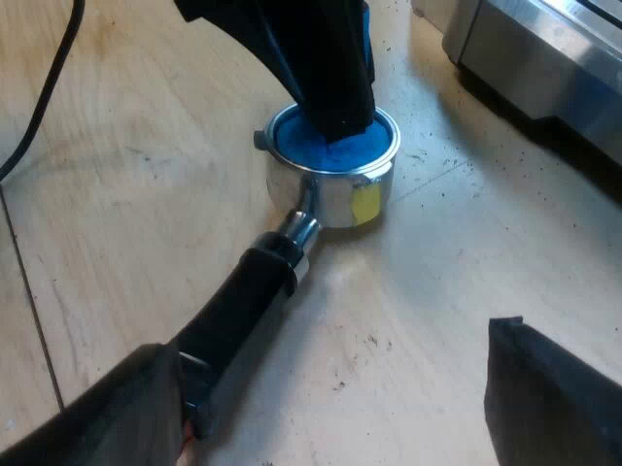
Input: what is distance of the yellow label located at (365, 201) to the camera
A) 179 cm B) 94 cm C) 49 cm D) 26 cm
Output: D) 26 cm
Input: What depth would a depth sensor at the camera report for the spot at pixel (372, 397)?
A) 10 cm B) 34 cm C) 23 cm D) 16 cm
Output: C) 23 cm
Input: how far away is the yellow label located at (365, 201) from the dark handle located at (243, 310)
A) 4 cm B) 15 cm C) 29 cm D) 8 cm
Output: D) 8 cm
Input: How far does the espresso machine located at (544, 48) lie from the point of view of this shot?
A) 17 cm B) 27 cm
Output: B) 27 cm
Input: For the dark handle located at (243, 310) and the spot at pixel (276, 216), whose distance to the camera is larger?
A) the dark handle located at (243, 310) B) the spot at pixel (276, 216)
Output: B) the spot at pixel (276, 216)
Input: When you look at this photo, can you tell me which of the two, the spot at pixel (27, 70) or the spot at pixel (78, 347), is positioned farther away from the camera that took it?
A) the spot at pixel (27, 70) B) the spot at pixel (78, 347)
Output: A) the spot at pixel (27, 70)
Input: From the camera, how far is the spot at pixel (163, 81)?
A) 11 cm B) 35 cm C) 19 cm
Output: B) 35 cm
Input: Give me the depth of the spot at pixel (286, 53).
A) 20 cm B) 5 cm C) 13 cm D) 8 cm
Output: A) 20 cm
